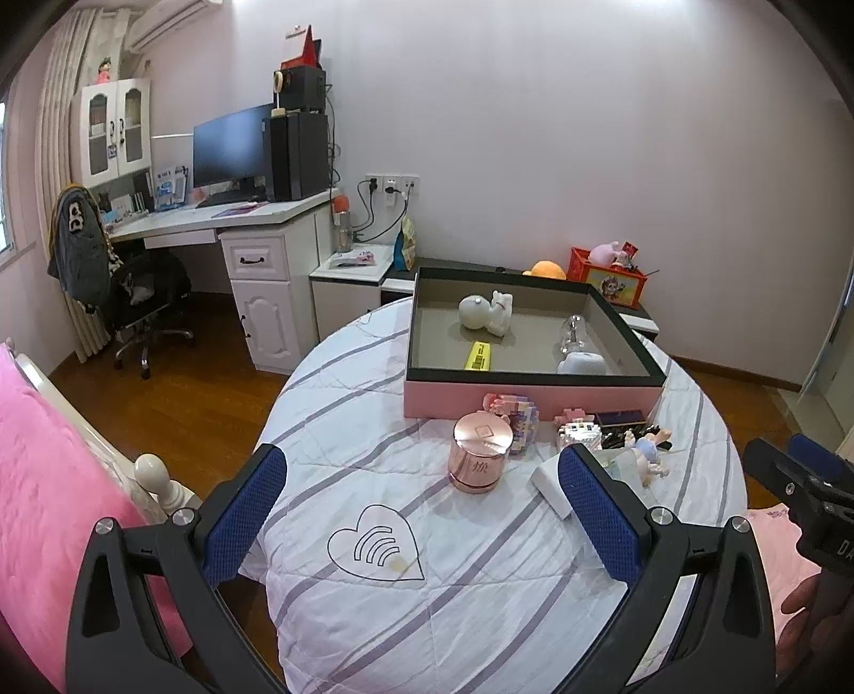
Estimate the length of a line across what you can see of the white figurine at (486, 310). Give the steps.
Physical span ≈ 6.6 cm
Edge pixels: (459, 305), (510, 316)
Span in the image = sqrt((510 - 459)^2 + (316 - 305)^2) = 52 px
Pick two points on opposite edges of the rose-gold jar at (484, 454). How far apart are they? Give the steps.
Physical span ≈ 4.1 cm
Edge pixels: (451, 443), (505, 461)
Span in the image = sqrt((505 - 451)^2 + (461 - 443)^2) = 57 px
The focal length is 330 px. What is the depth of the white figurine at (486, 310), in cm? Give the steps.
Depth = focal length * physical span / span in the image = 330 * 6.6 / 52 = 41.9 cm
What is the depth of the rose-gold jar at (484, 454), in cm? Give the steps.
Depth = focal length * physical span / span in the image = 330 * 4.1 / 57 = 23.7 cm
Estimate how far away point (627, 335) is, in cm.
35.9
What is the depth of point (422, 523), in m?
0.217
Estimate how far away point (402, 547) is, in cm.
20.0
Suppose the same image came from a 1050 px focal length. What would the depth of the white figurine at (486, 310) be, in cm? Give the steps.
Depth = focal length * physical span / span in the image = 1050 * 6.6 / 52 = 133.3 cm
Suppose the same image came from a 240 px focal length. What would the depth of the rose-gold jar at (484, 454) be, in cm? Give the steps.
Depth = focal length * physical span / span in the image = 240 * 4.1 / 57 = 17.3 cm
